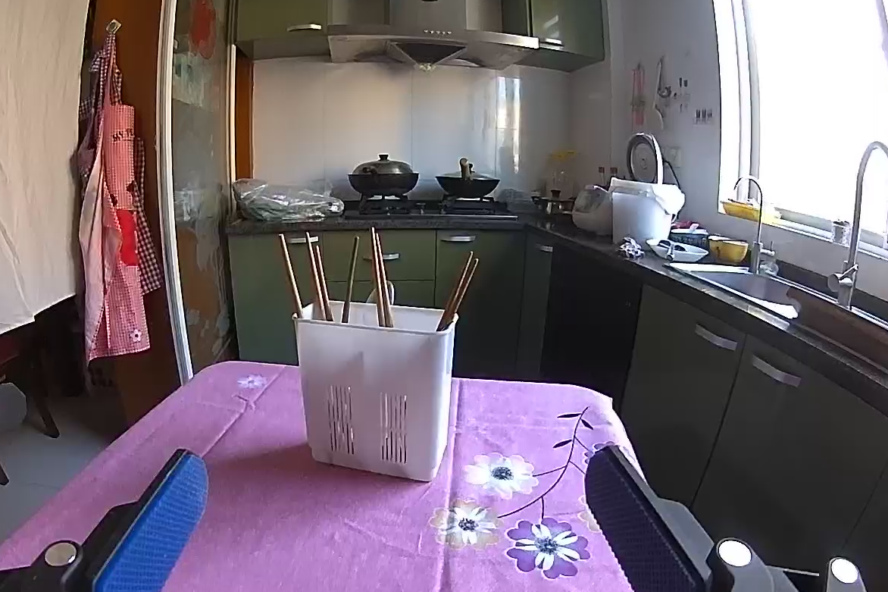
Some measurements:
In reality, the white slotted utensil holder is fourteen centimetres wide.
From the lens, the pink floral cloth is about thirty-two centimetres away.
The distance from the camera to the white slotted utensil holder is forty-two centimetres.
